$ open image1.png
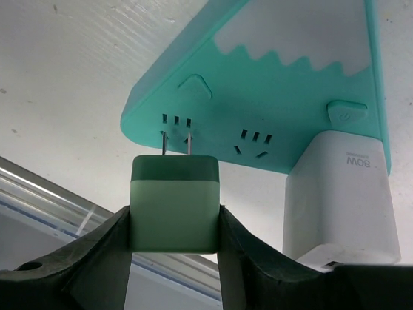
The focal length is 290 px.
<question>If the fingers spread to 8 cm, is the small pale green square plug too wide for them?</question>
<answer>No.</answer>
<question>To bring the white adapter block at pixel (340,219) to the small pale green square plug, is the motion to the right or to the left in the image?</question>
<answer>left</answer>
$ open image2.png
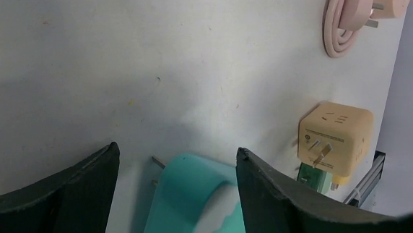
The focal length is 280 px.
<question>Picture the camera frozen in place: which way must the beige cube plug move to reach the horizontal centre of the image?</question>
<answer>left</answer>
